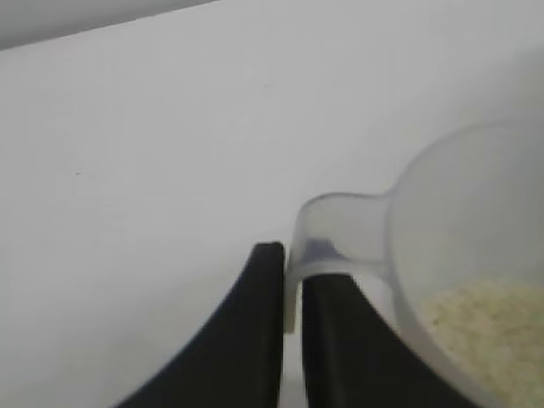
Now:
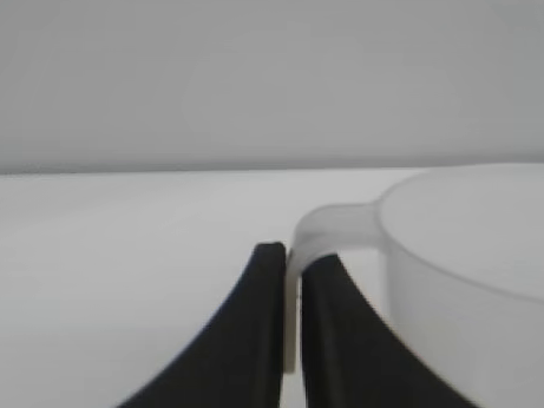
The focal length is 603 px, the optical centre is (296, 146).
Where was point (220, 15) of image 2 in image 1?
out of view
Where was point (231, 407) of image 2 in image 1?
on the gripper
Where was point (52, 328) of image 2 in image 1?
out of view
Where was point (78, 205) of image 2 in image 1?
out of view
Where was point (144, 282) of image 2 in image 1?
out of view
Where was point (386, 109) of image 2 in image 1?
out of view
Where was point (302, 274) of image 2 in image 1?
on the gripper
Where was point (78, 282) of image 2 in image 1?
out of view
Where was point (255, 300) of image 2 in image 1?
on the gripper
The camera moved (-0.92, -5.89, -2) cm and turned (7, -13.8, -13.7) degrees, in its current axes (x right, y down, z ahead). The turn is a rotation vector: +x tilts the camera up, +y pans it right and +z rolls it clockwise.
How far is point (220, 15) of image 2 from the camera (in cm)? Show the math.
In image 1: out of view, so can't triangulate
Estimated depth ≈ 36.7 cm
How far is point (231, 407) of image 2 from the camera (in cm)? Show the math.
In image 1: it moves with the camera, so can't triangulate
Estimated depth ≈ 6.6 cm
